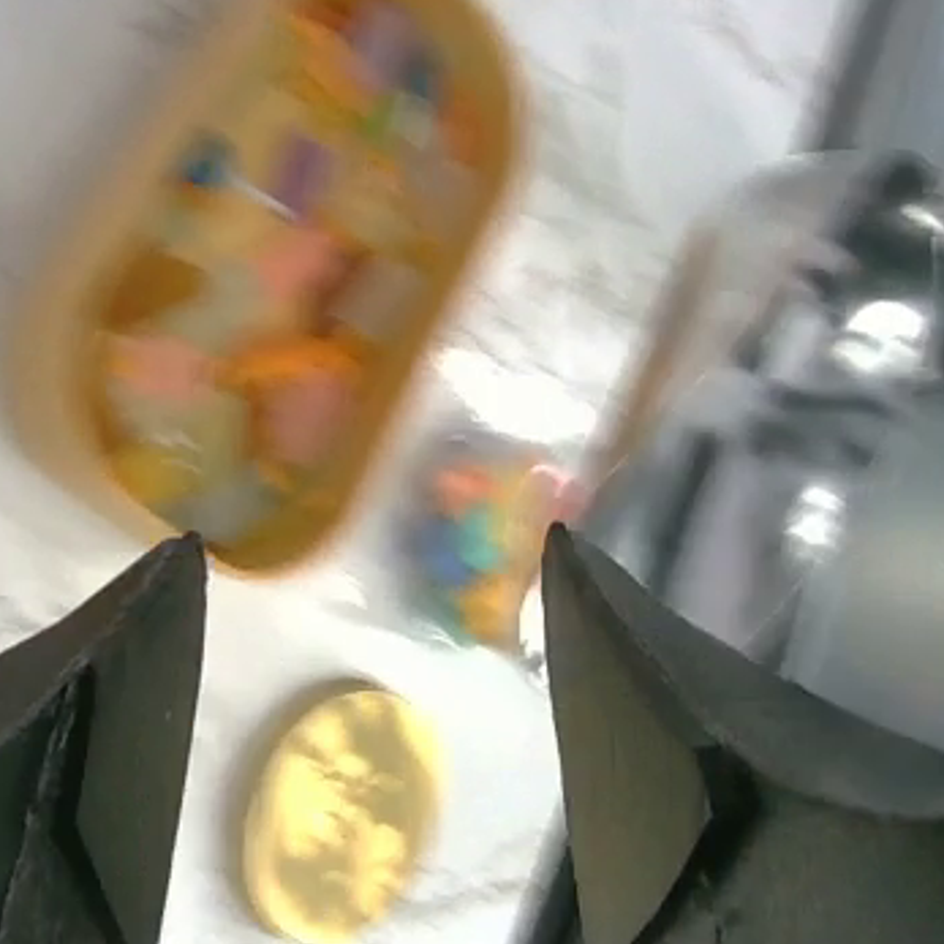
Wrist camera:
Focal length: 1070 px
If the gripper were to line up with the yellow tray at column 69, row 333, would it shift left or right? Left
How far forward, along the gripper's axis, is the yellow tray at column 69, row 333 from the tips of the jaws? 8.6 cm
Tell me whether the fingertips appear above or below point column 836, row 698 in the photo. Above
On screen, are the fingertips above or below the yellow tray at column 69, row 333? Below
